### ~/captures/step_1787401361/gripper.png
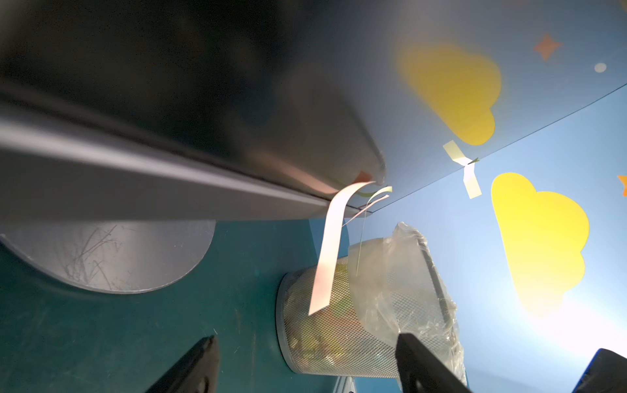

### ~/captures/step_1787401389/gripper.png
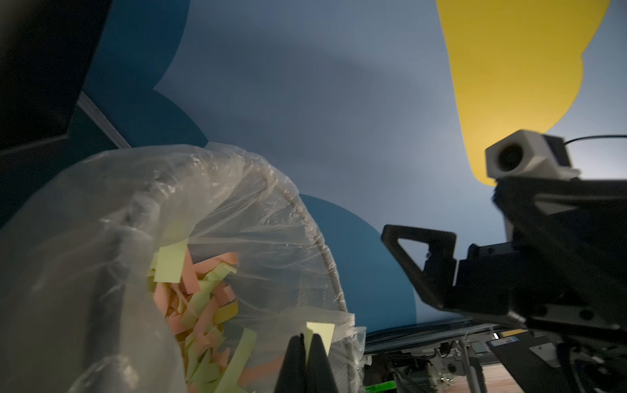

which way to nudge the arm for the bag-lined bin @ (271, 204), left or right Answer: left
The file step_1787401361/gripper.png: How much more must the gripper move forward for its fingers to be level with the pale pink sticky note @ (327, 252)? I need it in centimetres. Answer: 2.7
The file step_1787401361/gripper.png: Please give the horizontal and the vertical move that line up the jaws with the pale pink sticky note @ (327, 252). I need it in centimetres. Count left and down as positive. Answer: -0.9, -2.0
